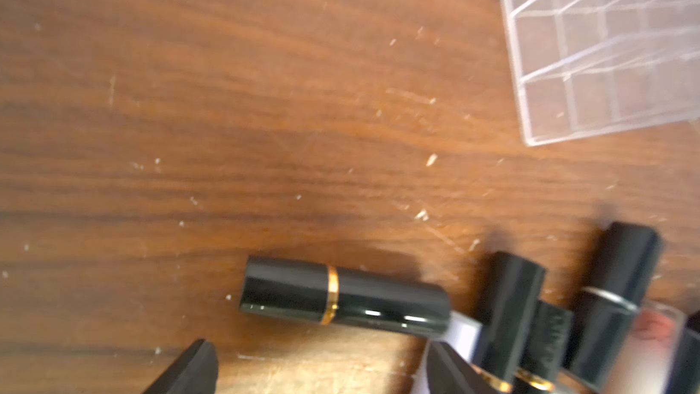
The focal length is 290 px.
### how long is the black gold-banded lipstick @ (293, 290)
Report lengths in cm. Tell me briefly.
The real-world length of the black gold-banded lipstick @ (293, 290) comes to approximately 8.0 cm.

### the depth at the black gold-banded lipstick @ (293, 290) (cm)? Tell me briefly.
Looking through the camera, the black gold-banded lipstick @ (293, 290) is about 10.3 cm away.

